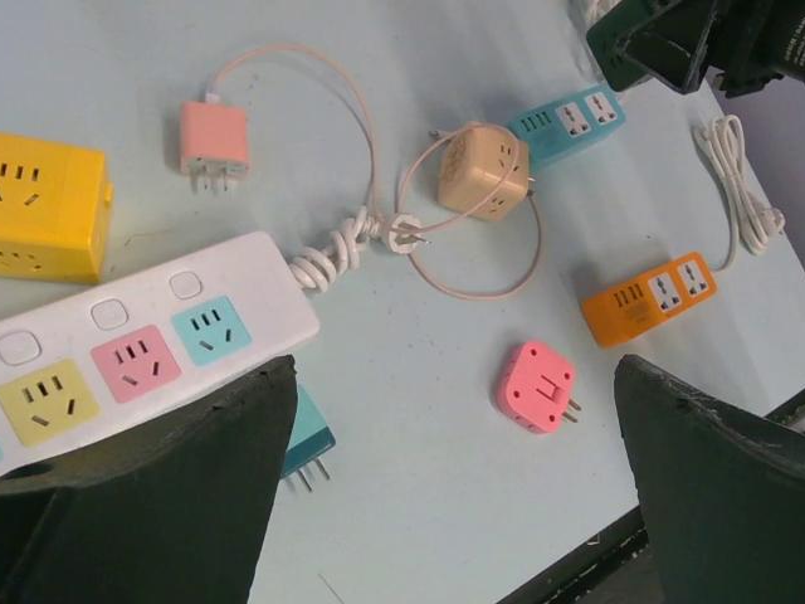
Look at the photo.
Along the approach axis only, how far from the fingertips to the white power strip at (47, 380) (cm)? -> 6.3
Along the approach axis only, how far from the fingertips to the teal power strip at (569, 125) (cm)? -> 38.8
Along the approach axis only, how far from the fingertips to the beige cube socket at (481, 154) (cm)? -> 28.0
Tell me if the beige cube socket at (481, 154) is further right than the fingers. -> Yes
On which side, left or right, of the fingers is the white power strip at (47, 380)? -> left
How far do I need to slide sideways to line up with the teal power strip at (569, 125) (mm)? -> 108 right
